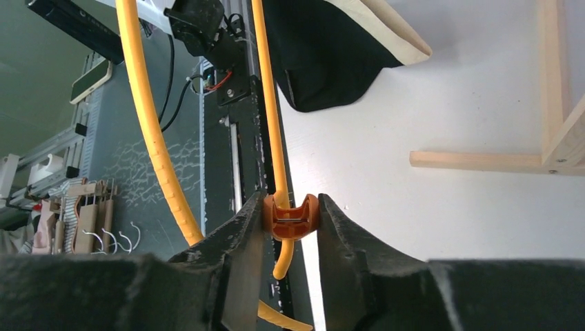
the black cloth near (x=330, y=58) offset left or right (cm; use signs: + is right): 5.5
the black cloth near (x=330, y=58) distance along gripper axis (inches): 12.9
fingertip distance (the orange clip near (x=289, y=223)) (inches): 0.9
